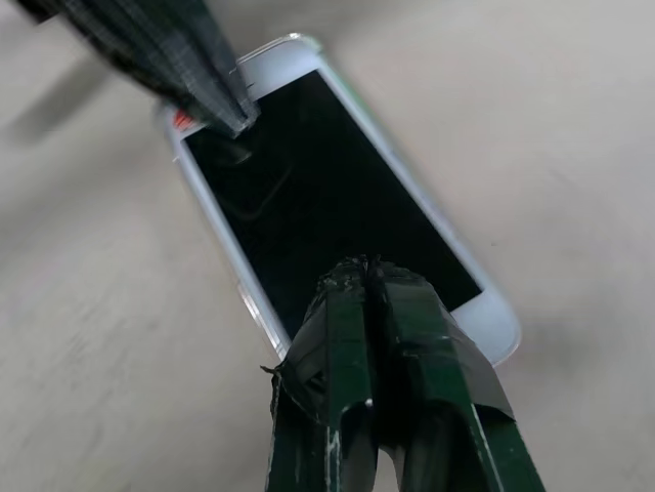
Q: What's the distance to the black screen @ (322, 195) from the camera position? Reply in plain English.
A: The camera sees the black screen @ (322, 195) at a depth of 11.8 cm.
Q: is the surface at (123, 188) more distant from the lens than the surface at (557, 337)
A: yep
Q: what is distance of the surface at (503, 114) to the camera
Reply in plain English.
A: The depth of the surface at (503, 114) is 12.1 cm.
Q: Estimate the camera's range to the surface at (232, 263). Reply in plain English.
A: Seen from the camera, the surface at (232, 263) lies at a depth of 11.5 cm.
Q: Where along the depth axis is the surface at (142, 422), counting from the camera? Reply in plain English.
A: Looking through the camera, the surface at (142, 422) is about 10.5 cm away.
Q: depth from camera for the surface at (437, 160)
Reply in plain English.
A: The image puts the surface at (437, 160) at a depth of 11.8 cm.
